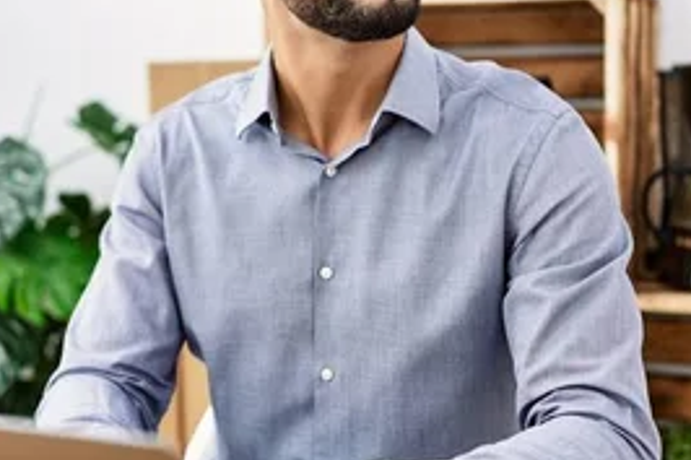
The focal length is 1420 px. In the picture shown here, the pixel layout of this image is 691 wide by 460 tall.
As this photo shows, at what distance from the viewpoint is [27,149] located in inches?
104

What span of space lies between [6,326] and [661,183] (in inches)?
47.9

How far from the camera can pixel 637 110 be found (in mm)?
2473

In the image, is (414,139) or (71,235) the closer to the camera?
(414,139)

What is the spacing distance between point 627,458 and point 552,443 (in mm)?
85

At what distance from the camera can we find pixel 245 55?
2933mm

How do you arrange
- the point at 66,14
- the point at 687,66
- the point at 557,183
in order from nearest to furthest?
the point at 557,183
the point at 687,66
the point at 66,14

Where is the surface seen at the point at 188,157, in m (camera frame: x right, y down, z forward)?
(-0.18, -0.08, 1.60)

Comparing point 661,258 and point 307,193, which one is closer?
point 307,193

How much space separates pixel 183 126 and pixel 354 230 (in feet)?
0.86

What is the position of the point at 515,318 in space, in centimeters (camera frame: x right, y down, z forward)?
(17, 9, 142)

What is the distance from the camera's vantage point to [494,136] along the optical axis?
4.90 ft

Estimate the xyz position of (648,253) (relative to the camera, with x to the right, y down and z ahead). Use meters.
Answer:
(0.51, 0.04, 2.45)

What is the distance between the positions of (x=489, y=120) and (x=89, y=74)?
170 cm

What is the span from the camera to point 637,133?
2477mm

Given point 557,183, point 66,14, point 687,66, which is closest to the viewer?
point 557,183

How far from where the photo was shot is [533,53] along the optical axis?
2647 mm

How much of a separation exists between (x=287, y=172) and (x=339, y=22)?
172mm

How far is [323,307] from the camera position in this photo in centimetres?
149

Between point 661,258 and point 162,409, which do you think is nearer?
point 162,409

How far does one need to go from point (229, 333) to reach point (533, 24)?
4.29 feet

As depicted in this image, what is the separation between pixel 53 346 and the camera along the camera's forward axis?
2739 mm

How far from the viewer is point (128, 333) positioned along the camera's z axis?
1517 millimetres
